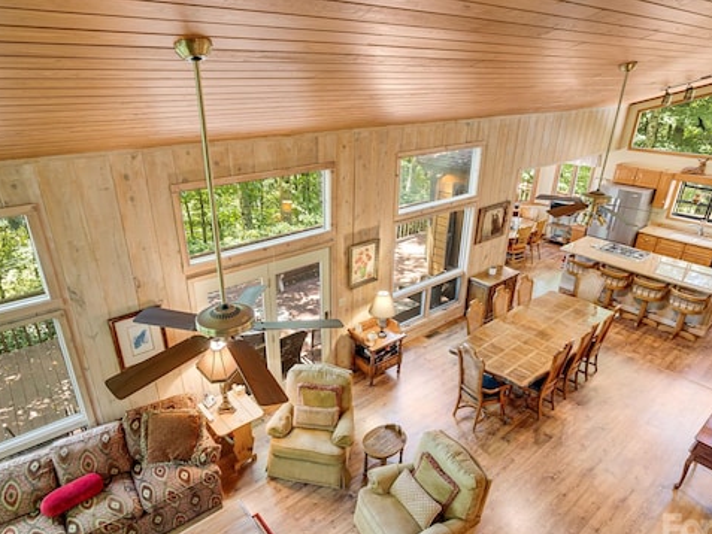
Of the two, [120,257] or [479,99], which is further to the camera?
[479,99]

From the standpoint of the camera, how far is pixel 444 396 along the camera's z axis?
225 inches

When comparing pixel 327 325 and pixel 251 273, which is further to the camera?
pixel 251 273

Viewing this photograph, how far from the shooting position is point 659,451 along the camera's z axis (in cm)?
493

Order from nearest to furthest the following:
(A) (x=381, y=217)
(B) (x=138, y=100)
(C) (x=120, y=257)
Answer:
(B) (x=138, y=100), (C) (x=120, y=257), (A) (x=381, y=217)

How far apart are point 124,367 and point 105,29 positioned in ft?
10.9

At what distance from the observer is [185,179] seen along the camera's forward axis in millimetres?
3971

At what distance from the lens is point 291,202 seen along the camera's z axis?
196 inches

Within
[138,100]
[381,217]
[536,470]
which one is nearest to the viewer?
[138,100]

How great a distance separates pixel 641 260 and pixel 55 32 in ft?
28.3

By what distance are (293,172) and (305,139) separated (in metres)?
0.37

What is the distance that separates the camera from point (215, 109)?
9.64 feet

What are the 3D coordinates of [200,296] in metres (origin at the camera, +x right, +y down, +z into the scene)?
(-1.59, 0.30, 4.37)

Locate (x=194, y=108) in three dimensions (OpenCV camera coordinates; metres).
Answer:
(-1.05, -1.03, 2.82)

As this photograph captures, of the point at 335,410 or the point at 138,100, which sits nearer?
the point at 138,100

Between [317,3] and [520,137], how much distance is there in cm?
637

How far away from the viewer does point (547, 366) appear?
5.03m

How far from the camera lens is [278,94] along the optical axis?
9.53ft

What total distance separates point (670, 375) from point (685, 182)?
4715 mm

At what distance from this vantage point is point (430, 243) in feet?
24.2

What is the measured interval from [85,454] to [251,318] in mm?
2921

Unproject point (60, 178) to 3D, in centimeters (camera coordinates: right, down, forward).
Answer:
(-232, -69, 335)

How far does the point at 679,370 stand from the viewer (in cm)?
635
